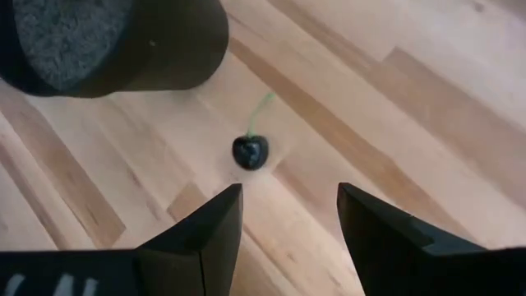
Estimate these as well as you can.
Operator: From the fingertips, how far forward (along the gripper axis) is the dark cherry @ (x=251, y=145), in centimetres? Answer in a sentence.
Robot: The approach depth from the fingertips to the dark cherry @ (x=251, y=145) is about 6.9 centimetres.
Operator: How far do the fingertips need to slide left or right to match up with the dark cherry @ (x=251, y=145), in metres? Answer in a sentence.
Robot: The lateral shift required before the jaws line up with the dark cherry @ (x=251, y=145) is 0.022 metres to the left.
